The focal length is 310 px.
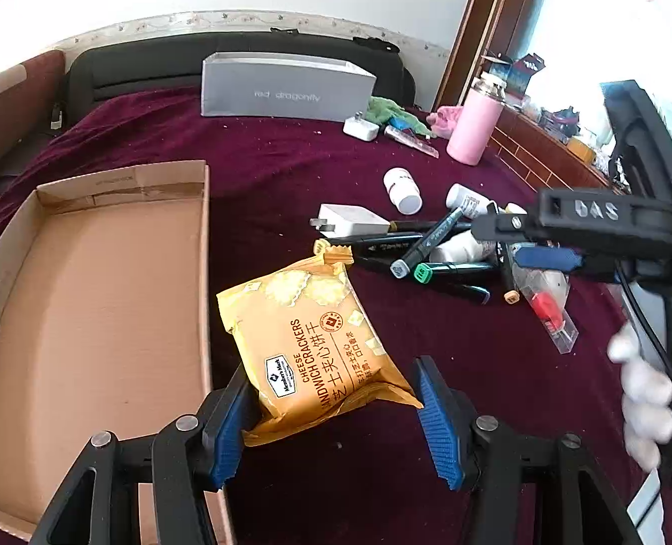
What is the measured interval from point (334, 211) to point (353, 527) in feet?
0.754

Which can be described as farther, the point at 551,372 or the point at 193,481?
the point at 551,372

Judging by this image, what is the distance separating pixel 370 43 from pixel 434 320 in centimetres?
164.8

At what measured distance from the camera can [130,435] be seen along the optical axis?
0.402 feet

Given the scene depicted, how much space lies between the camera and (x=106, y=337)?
157 millimetres

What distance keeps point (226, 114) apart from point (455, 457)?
52.9 centimetres

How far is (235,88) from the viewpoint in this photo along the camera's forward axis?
40.9 cm

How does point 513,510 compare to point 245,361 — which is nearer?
point 513,510

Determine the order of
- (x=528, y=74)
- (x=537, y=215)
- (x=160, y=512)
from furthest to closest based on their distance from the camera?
(x=528, y=74)
(x=537, y=215)
(x=160, y=512)

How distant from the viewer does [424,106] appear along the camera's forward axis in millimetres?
1687

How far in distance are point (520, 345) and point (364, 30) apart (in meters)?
1.793

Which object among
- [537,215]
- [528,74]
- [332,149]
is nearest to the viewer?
[537,215]

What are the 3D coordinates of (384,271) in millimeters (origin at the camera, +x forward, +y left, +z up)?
(254, -40, 1)

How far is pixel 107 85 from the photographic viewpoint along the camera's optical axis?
3.117 feet

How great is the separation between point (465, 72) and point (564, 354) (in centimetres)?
170.3

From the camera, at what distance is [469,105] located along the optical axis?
44.6 centimetres

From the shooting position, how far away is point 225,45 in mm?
1088

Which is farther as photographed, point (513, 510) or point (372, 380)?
point (372, 380)

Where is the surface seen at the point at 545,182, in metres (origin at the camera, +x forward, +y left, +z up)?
(0.892, -0.759, 0.334)

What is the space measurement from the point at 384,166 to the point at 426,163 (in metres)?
0.093

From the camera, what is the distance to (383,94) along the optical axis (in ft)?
4.557

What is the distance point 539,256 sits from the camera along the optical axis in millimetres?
205

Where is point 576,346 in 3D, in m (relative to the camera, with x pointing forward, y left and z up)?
(0.248, -0.259, -0.076)
